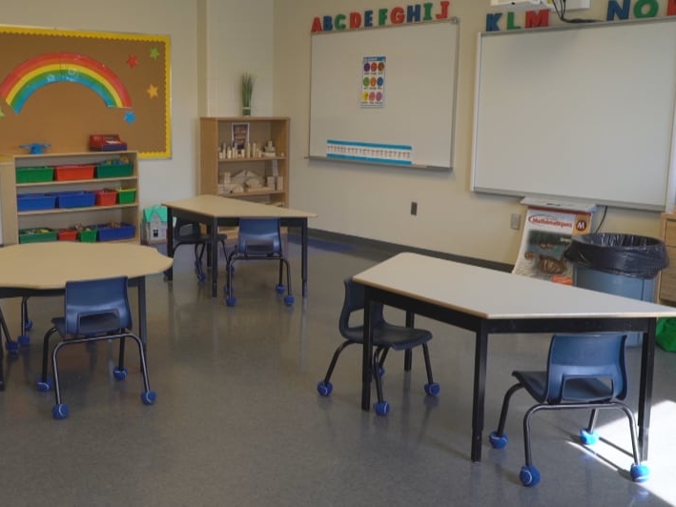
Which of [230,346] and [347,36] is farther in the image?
[347,36]

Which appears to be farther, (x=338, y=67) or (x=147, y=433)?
(x=338, y=67)

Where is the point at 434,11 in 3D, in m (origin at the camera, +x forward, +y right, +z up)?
(7.58, 0.93, 2.32)

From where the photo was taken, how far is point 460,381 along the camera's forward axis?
459cm

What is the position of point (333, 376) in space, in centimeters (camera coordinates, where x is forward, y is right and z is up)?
(460, -3, -72)

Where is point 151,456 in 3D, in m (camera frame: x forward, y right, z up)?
(3.55, -0.84, -0.91)

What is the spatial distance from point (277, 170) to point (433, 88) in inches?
101

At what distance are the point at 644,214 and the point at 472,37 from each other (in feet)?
7.59

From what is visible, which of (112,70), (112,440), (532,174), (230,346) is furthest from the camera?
(112,70)

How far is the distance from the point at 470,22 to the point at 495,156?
1.27m

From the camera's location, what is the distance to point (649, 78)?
19.6 ft

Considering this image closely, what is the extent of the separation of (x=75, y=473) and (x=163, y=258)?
1.48m

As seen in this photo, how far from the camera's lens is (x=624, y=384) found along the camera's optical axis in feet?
11.1

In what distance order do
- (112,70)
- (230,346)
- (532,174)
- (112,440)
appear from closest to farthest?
1. (112,440)
2. (230,346)
3. (532,174)
4. (112,70)

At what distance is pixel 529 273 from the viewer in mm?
6778

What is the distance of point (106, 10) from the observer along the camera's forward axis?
817cm

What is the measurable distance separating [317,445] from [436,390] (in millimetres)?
930

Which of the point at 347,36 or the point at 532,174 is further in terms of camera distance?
the point at 347,36

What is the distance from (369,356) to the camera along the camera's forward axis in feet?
13.2

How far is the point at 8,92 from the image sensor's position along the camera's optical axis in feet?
25.0

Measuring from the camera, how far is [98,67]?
816 cm

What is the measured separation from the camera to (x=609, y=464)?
358 cm

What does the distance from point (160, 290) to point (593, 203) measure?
142 inches
